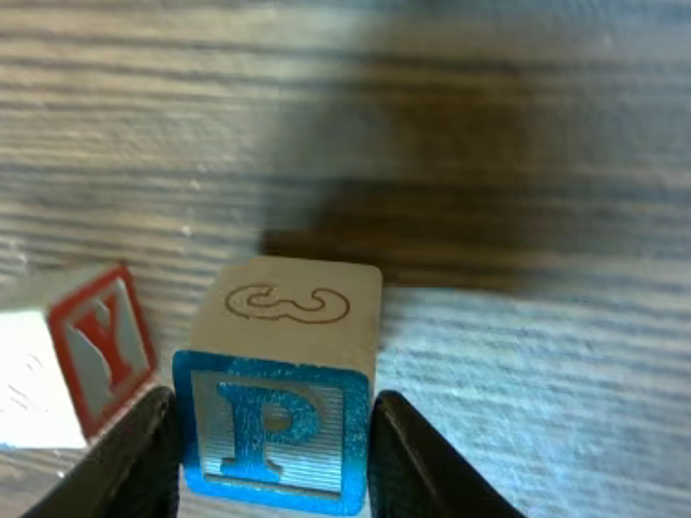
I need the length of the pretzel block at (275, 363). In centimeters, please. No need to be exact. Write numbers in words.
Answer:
Four centimetres
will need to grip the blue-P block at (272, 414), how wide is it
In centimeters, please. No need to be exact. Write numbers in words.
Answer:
Three centimetres
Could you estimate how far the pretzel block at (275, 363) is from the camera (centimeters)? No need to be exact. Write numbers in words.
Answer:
Nine centimetres
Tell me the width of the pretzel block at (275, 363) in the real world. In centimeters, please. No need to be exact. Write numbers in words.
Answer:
Three centimetres
